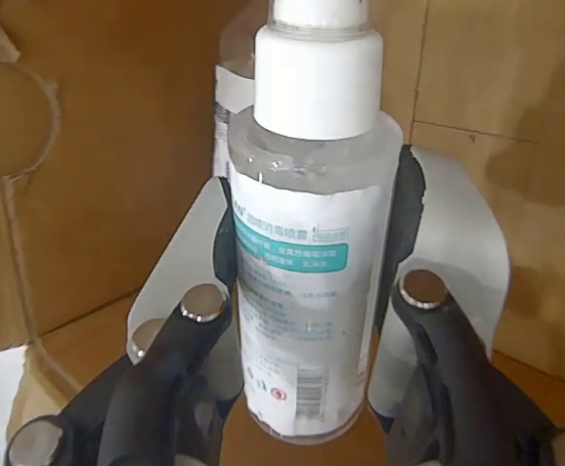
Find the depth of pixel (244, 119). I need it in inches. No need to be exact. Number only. 4
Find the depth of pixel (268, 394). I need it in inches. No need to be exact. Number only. 5
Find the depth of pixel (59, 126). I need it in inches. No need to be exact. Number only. 8
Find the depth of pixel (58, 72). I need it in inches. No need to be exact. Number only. 8
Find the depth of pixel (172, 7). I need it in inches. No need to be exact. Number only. 9
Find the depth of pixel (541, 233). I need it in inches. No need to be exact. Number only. 8
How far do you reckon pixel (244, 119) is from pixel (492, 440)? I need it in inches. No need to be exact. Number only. 3
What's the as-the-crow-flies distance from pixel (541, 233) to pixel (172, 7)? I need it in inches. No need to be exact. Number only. 8
